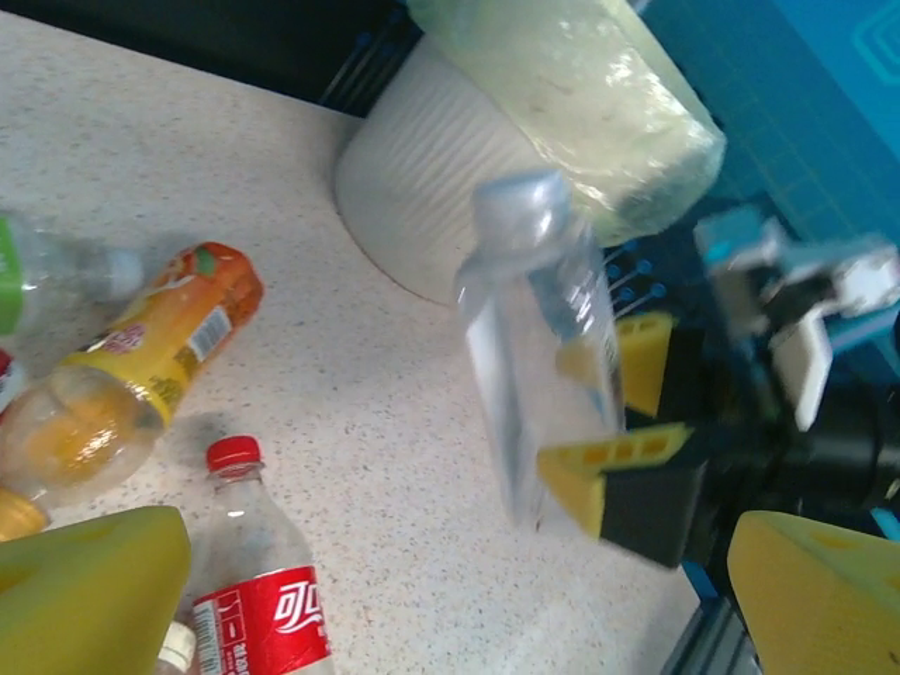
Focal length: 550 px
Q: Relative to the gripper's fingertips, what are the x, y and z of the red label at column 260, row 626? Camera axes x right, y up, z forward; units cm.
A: -9.1, -10.3, 16.4
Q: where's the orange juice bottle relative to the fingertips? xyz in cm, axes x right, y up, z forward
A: -18.0, -1.2, 16.8
